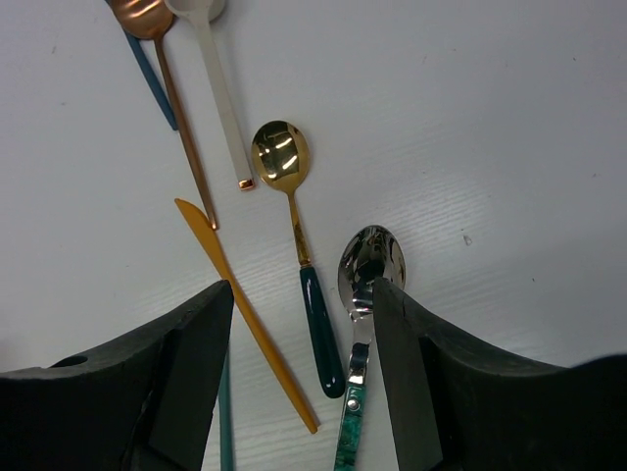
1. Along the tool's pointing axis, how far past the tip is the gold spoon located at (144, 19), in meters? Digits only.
0.234
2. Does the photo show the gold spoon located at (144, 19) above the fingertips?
yes
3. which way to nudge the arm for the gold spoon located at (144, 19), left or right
left
